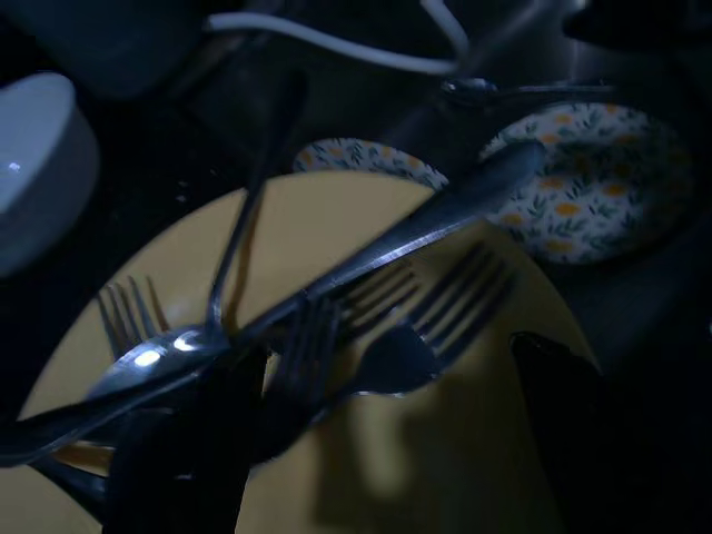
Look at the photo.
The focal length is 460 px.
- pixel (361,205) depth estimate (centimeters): 16.9
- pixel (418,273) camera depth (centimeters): 15.3
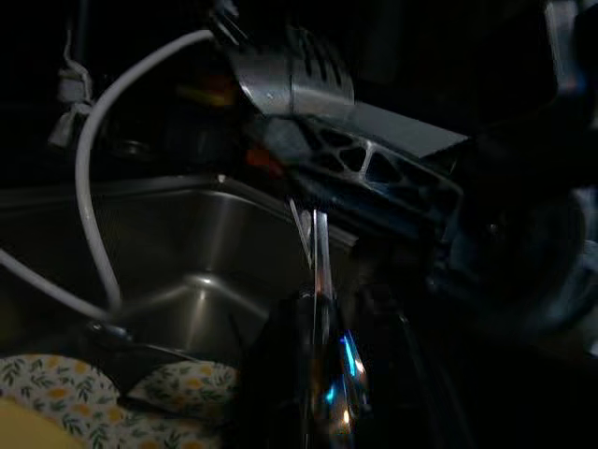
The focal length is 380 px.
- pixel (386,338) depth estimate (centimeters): 7.9
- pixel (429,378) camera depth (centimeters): 6.7
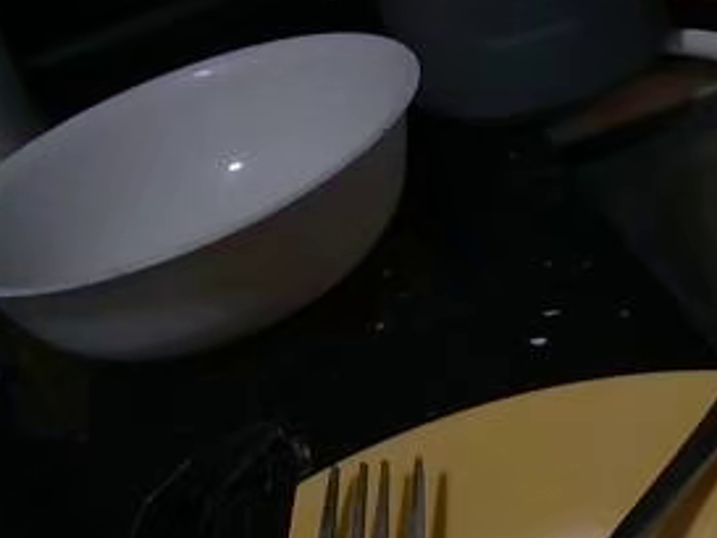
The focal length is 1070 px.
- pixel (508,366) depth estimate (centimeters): 25.8
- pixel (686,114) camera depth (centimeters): 39.8
